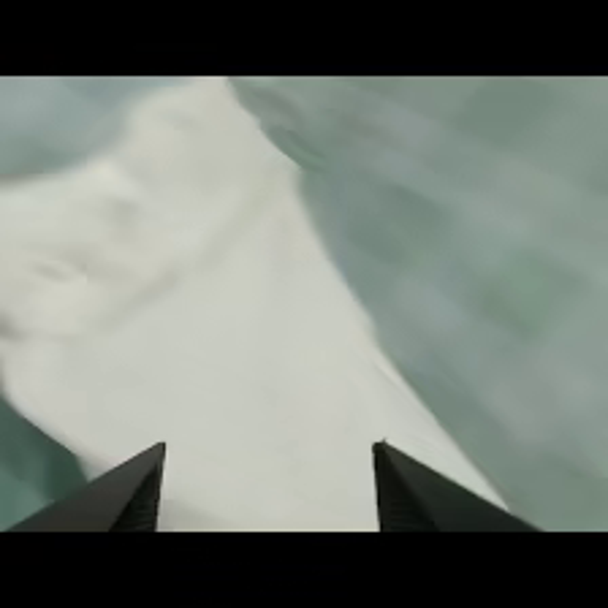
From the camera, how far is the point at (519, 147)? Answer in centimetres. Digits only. 30.9
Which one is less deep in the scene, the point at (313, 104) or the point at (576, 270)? point at (576, 270)
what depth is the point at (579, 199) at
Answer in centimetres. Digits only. 29.7
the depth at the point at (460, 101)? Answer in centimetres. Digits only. 32.4
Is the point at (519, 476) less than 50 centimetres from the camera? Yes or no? yes
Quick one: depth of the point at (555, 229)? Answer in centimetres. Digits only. 29.8
